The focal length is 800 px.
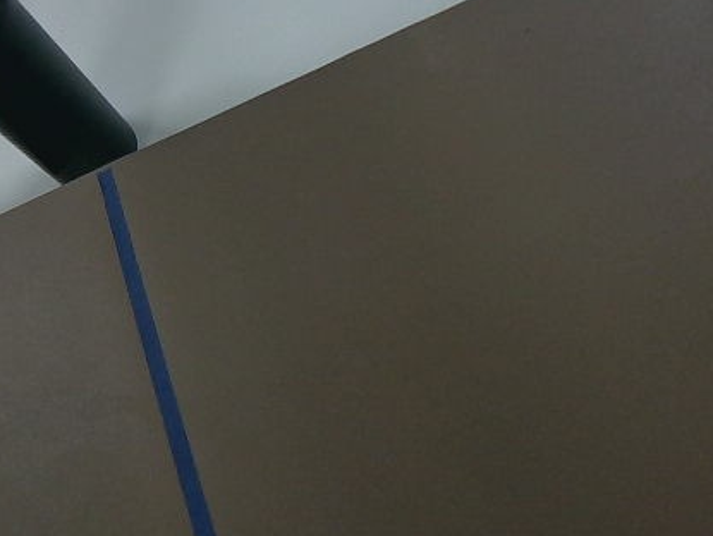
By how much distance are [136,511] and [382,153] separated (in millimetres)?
229

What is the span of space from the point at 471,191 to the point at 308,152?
99 mm

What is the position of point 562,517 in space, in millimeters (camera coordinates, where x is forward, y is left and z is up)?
(361, -91, -110)

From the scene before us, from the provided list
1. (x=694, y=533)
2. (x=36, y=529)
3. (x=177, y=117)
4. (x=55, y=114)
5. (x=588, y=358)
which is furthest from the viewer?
(x=177, y=117)

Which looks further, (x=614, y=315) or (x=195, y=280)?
(x=195, y=280)

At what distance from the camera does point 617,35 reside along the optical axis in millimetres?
450

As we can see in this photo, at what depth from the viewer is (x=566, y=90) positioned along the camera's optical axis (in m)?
0.44

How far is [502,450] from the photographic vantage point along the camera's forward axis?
14.84 inches

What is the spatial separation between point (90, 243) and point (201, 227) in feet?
0.23

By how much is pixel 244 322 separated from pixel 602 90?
23.3 centimetres

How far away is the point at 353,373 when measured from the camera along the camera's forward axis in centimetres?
40.6

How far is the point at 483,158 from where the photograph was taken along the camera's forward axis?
43.7 cm

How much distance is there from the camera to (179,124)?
2.056 feet

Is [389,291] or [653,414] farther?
[389,291]

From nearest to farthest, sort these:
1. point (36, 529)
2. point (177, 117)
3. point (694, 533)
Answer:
point (694, 533), point (36, 529), point (177, 117)

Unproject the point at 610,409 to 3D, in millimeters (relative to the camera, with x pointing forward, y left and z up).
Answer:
(374, -117, -65)

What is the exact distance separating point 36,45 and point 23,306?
0.17m

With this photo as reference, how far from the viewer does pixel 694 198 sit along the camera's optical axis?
404mm

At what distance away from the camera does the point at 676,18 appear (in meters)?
0.45

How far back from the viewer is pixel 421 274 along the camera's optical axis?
41.9 centimetres

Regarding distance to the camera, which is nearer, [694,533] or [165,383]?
[694,533]

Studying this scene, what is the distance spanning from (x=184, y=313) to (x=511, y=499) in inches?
7.69

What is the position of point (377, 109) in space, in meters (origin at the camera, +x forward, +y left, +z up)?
(0.464, -0.012, 0.093)
